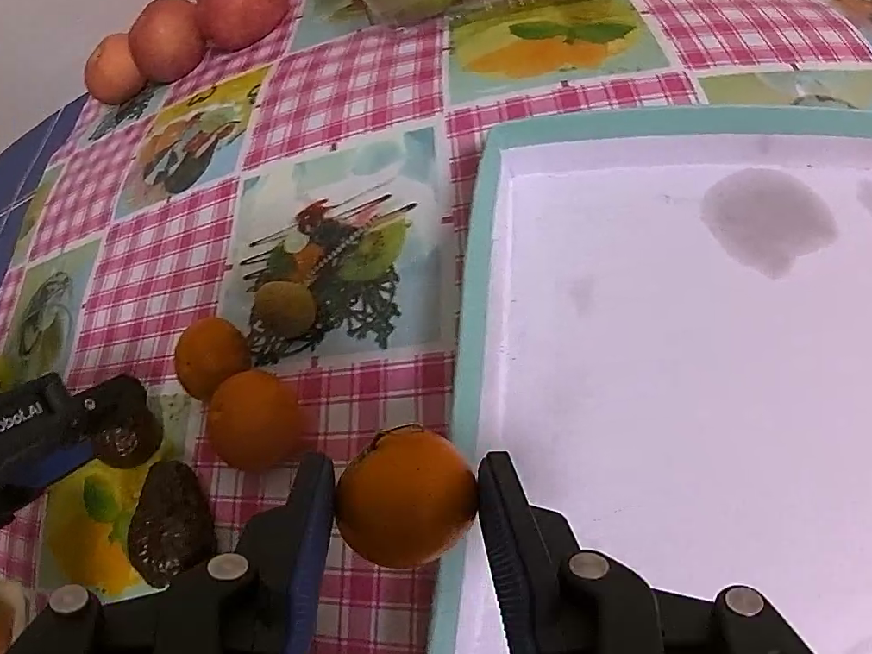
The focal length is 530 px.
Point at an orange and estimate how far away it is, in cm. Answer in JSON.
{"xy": [404, 495], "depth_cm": 11.6}
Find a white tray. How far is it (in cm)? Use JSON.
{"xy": [783, 351], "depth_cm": 14.7}
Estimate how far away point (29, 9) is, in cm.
39.4
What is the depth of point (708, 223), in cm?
17.5
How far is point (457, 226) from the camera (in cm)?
22.2
